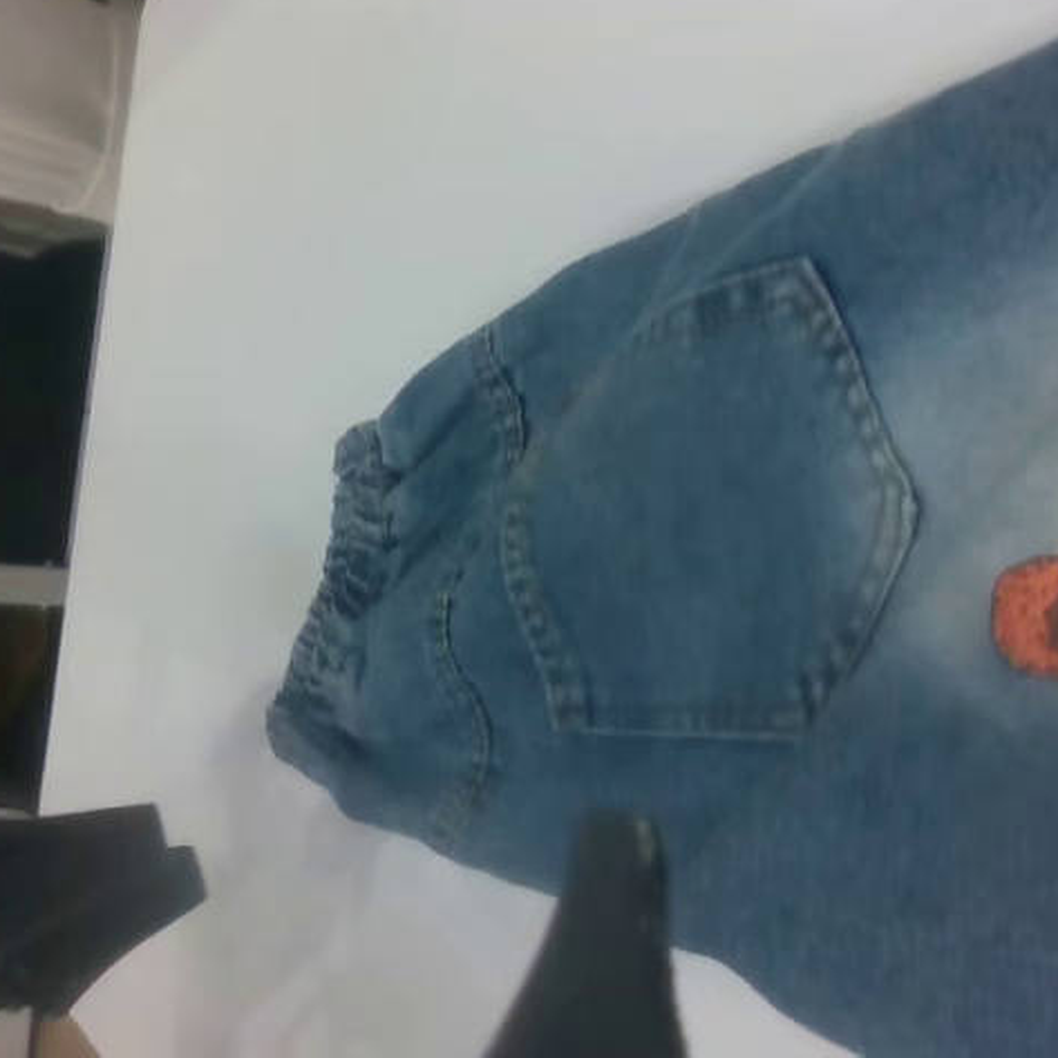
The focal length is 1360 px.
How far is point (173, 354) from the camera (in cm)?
73.2
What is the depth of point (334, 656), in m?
0.532
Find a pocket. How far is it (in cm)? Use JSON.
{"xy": [710, 522], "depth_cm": 37.0}
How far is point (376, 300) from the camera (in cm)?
56.9
